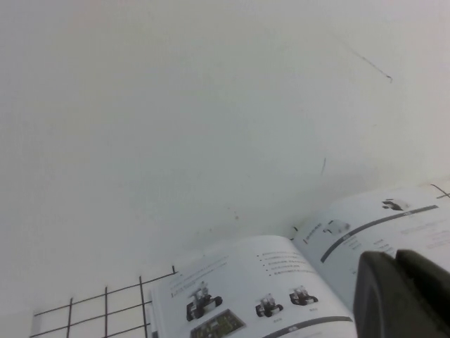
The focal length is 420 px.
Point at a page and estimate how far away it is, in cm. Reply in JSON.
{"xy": [255, 289], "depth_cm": 48.7}
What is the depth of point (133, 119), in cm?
48.8
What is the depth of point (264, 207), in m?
0.608
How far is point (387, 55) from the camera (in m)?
0.553
